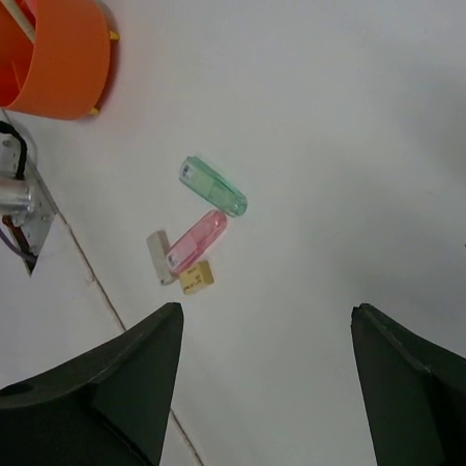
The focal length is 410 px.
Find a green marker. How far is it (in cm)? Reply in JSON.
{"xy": [198, 175], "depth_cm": 37.5}
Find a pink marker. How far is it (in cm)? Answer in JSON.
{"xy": [194, 243], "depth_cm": 38.4}
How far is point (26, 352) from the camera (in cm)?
64.0
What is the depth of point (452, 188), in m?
0.255
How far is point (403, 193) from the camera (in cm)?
27.3
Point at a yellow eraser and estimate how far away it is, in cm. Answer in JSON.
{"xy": [196, 279], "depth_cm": 38.4}
